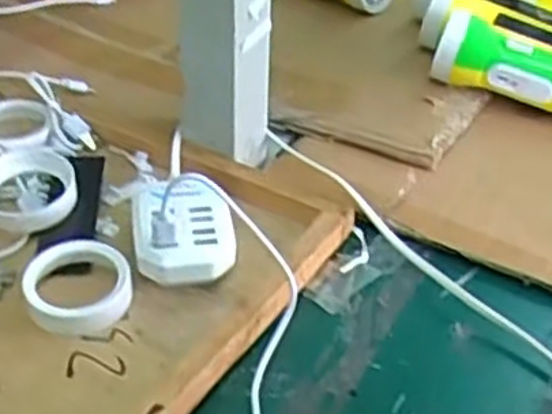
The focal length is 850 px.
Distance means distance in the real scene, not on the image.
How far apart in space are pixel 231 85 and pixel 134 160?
3.34 inches

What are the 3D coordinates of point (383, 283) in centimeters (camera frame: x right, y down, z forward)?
(6.1, 4.3, 47.5)

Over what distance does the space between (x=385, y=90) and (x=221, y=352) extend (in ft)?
0.937

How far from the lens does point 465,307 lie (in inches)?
18.11

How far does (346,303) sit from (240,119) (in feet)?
0.448

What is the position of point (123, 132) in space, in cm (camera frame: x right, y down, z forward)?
(-9.8, -4.8, 54.6)

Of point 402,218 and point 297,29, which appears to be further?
point 297,29

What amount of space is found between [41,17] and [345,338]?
42.3 cm

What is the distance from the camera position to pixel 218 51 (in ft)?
1.615

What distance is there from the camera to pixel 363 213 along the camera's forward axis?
19.99 inches

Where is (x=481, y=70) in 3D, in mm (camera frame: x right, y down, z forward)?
(149, -99, 605)

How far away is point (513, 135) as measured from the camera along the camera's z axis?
1.969 feet

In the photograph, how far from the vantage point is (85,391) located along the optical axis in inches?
15.46

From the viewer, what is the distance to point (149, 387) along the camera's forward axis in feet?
1.287

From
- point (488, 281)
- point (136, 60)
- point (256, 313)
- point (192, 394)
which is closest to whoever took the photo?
point (192, 394)

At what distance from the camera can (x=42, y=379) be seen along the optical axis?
15.70 inches

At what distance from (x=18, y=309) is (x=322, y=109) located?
10.28 inches

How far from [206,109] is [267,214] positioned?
0.080 metres

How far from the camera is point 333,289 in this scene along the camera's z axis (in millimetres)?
469

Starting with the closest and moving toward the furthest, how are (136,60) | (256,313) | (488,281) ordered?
(256,313) → (488,281) → (136,60)

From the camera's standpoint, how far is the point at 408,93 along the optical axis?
61.5 centimetres

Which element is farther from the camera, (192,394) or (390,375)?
(390,375)

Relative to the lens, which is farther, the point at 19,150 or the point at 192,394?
the point at 19,150
